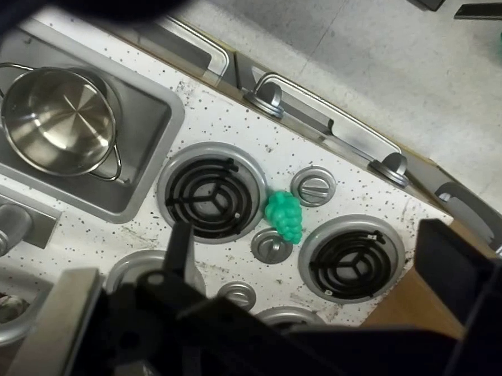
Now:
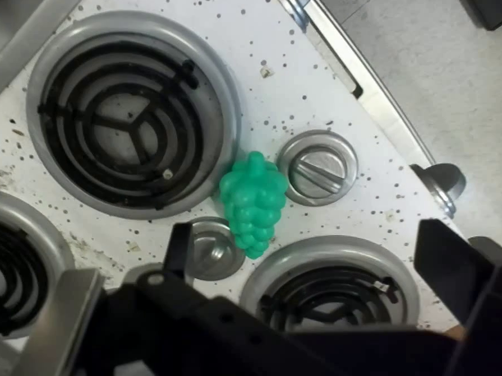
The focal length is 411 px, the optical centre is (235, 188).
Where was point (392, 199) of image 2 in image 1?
[360, 189]
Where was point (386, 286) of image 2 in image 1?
[375, 236]
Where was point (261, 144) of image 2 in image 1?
[279, 183]
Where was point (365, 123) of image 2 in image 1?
[329, 156]
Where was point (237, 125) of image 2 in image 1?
[263, 179]
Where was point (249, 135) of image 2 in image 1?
[272, 181]
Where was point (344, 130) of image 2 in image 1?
[319, 163]
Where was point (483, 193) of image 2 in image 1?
[482, 131]
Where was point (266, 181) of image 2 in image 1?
[287, 204]
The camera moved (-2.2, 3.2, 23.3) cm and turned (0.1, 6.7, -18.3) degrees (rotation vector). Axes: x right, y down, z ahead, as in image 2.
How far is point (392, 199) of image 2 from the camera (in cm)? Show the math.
Same point in image 1: (360, 189)
Lens distortion: small
Corrected for the turn = (360, 189) rotated by (-0.1, -6.7, 18.3) degrees = (303, 220)
Disparity in x = 303 - 392 = -89 px
Pixels from centre = 303 - 235 = 68 px
Depth = (focal length * move right - pixels from centre * move ahead) / disparity = (411 * (-2.2) - 68 * 23.3) / (-89) = (-904.2 - 1584.4) / (-89) = -2488.6 / (-89) = 28.0 cm
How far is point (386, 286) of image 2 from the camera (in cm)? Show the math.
Same point in image 1: (375, 236)
Lens distortion: small
Corrected for the turn = (375, 236) rotated by (-0.1, -6.7, 18.3) degrees = (303, 268)
Disparity in x = 303 - 386 = -83 px
Pixels from centre = 303 - 235 = 68 px
Depth = (focal length * move right - pixels from centre * move ahead) / disparity = (411 * (-2.2) - 68 * 23.3) / (-83) = (-904.2 - 1584.4) / (-83) = -2488.6 / (-83) = 30.0 cm
